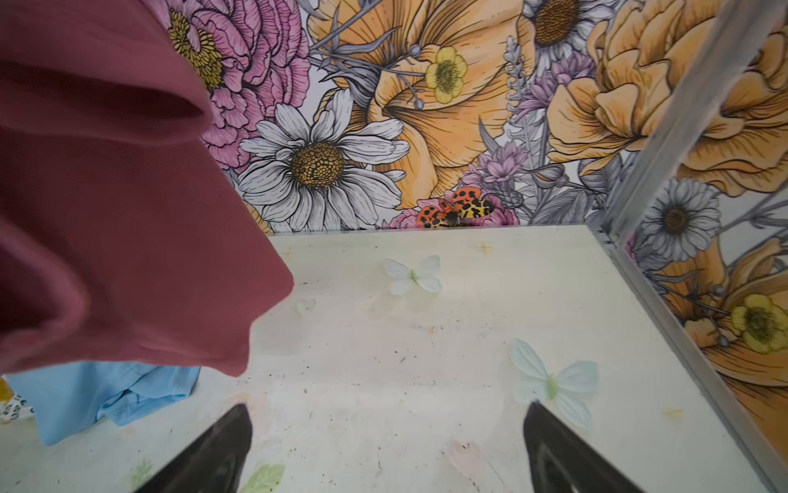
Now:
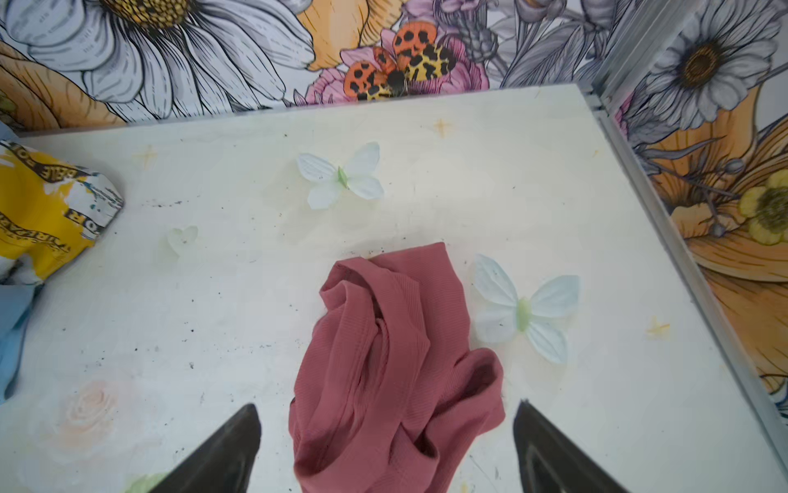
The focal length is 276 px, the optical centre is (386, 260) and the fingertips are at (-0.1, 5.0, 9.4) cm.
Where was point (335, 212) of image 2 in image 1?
[408, 298]
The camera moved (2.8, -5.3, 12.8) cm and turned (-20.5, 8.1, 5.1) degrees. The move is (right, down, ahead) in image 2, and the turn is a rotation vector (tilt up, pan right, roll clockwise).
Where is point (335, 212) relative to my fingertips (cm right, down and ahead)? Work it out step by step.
Match in image 1: (408, 298)
Lens distortion: small
Without the rotation = (408, 298) rotated by (20.5, -8.1, -5.1) degrees = (367, 198)
Disparity in x = 367 - 335 = 32 px
Pixels from centre = 367 - 386 = -19 px
Depth = (focal length * move right - pixels from centre * move ahead) / disparity = (276 * 2.8 - (-19) * 12.8) / 32 = (772.8 - (-243.2)) / 32 = 1016 / 32 = 31.8 cm
Right of the camera: about -5.8 cm
Down from the camera: about -5.1 cm
Offset = (right, down, depth) - fingertips = (-5.8, -5.1, 31.8) - (-0.1, 5.0, 9.4) = (-5.7, -10.1, 22.4) cm
Would the fingertips close on that exact spot? no
